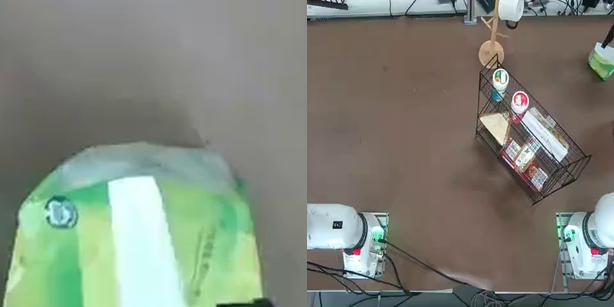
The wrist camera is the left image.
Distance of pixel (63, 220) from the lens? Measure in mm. Maybe 251 millimetres.
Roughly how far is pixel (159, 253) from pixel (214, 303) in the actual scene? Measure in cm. It comes to 5.3 centimetres.
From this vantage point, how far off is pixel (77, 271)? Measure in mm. 256 millimetres, roughly.
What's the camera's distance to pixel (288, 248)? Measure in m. Roughly 0.301 metres.
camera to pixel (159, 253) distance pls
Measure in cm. Its depth is about 21.9 centimetres.
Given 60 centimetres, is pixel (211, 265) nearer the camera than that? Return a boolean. true
